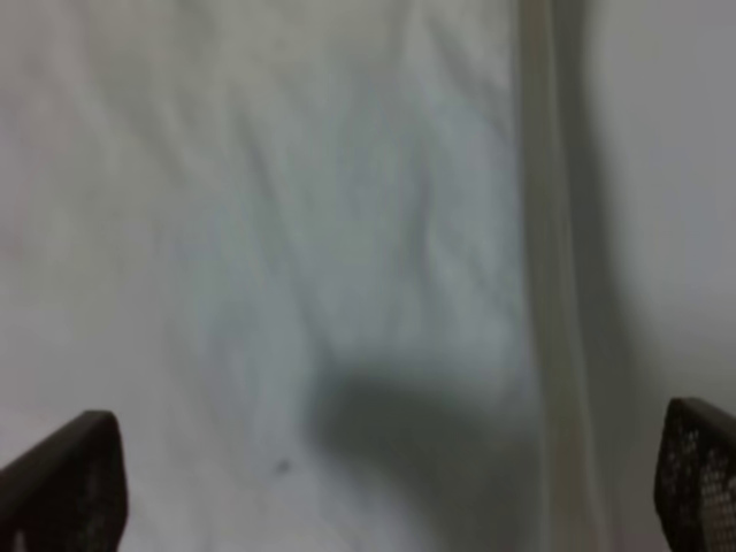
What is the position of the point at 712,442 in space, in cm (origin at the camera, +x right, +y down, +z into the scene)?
(5.0, 2.4, 10.2)

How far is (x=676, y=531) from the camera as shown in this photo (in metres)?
0.11

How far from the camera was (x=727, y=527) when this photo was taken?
9.9cm

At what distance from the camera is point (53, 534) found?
0.10 m

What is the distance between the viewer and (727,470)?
99mm

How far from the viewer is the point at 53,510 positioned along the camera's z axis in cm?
9.6

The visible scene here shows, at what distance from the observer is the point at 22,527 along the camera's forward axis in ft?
0.29

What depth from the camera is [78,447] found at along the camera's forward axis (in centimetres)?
10.3

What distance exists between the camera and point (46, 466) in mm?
97

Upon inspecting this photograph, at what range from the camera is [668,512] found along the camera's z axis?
0.12 meters

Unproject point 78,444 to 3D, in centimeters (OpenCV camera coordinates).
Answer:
(-4.2, 2.4, 10.3)

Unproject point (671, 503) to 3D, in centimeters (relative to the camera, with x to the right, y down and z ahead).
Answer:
(5.0, 3.7, 11.5)
